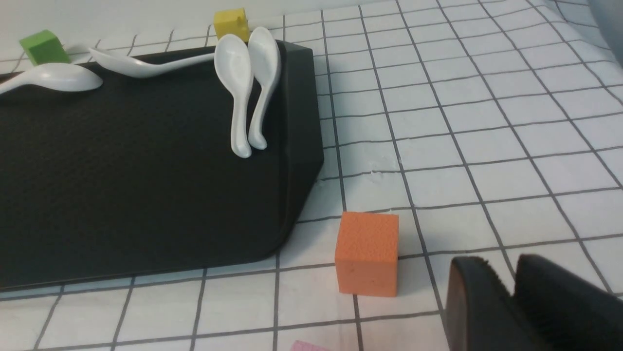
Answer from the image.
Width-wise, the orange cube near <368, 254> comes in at 3 centimetres.
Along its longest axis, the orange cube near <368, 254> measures 5 centimetres.
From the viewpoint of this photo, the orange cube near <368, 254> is 23 centimetres away.
